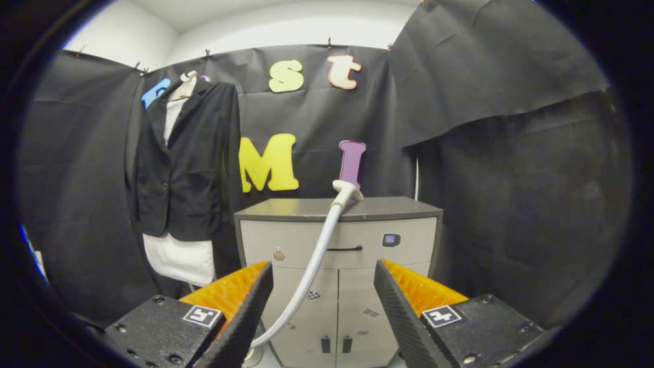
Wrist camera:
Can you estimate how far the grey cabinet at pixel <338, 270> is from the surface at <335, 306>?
6 in
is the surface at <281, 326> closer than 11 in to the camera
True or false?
False
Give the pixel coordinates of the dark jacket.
<186, 167>
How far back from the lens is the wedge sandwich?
I don't see the wedge sandwich anywhere in the frame.
